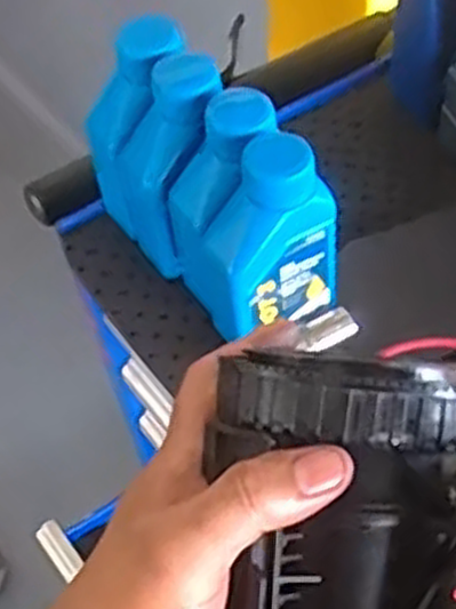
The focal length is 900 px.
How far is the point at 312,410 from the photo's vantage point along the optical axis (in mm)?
277

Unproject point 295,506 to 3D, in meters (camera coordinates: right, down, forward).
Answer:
(0.020, 0.060, 0.265)

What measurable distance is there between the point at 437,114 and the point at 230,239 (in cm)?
25.8

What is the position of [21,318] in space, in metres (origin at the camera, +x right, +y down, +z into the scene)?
(-0.445, 0.037, 2.060)

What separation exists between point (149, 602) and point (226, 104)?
0.36 m

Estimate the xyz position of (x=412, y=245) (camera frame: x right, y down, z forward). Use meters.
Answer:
(0.135, -0.043, 0.661)

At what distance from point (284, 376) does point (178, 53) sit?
36.2 cm

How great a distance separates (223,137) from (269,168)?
1.99 inches

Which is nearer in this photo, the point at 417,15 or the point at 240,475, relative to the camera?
the point at 240,475

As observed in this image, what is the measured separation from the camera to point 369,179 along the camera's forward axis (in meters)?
0.72

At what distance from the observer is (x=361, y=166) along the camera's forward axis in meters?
0.72

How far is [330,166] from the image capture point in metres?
0.72

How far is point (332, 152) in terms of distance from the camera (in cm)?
72.8

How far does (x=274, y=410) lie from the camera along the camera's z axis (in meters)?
0.28

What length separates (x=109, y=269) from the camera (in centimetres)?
66.8

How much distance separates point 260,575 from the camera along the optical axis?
28.2 centimetres

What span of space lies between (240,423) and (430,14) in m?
0.48

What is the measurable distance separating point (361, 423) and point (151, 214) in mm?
365

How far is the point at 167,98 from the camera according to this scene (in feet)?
1.96
